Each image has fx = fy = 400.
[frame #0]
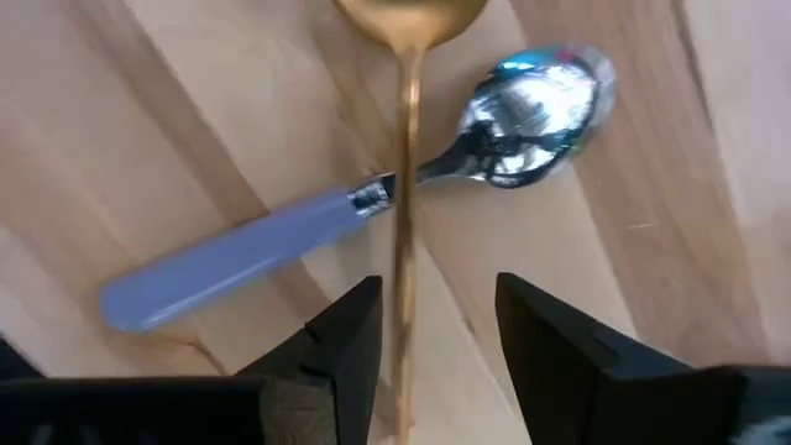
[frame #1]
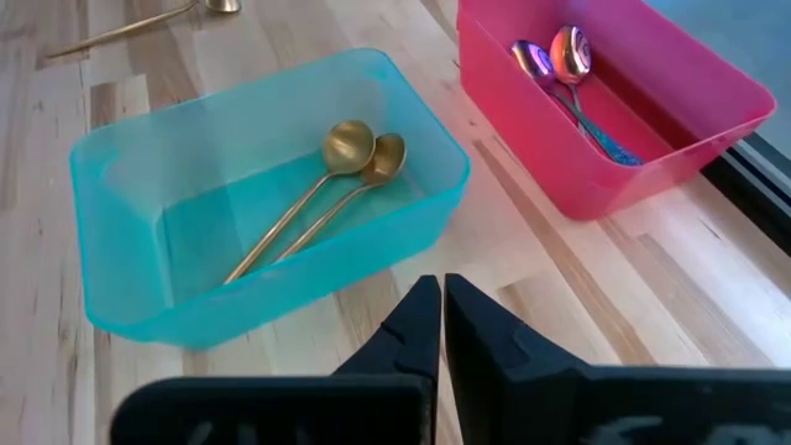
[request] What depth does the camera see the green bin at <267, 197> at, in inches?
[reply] ~10.9 in
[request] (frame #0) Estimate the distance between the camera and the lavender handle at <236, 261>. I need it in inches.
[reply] ~4.5 in
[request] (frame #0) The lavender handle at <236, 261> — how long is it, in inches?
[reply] ~3.2 in
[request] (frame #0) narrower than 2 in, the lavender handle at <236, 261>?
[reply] Yes
